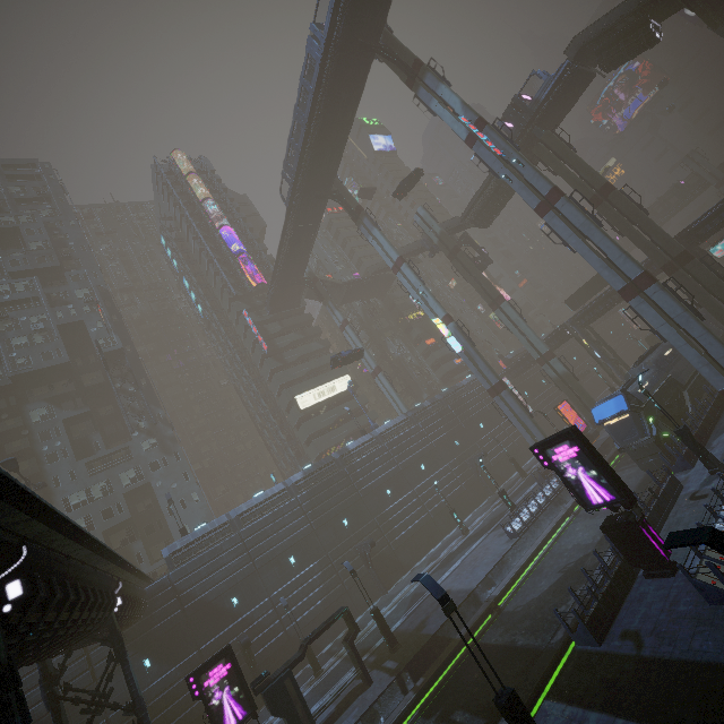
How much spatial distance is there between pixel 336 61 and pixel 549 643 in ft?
145

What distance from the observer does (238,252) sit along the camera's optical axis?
66.8m

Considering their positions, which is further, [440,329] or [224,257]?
[224,257]

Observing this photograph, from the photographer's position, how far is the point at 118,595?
19.5 m

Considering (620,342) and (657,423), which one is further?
(620,342)

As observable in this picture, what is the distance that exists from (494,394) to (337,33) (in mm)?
36396

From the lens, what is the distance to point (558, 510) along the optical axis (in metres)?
28.0

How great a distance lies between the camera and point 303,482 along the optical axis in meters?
37.9

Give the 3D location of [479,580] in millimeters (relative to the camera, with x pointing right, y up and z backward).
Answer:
(7601, -14210, -23500)

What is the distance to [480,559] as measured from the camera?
26.9m

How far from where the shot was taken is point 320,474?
38.7 meters

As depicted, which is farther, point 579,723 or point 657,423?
point 657,423

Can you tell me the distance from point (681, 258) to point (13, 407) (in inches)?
2846

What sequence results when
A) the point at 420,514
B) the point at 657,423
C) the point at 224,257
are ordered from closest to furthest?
1. the point at 657,423
2. the point at 420,514
3. the point at 224,257

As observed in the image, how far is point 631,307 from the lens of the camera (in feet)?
86.6

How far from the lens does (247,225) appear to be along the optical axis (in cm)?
7144

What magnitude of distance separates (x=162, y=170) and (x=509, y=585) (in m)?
81.8

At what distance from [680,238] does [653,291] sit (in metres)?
18.1

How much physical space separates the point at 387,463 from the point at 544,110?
1610 inches

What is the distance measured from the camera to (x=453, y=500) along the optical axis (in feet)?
138

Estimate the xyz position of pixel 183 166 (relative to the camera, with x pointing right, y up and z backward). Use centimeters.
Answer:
(-3645, 3992, -7406)

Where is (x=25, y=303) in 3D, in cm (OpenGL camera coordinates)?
(-4541, 786, -4884)

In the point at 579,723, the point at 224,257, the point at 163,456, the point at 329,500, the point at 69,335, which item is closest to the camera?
the point at 579,723
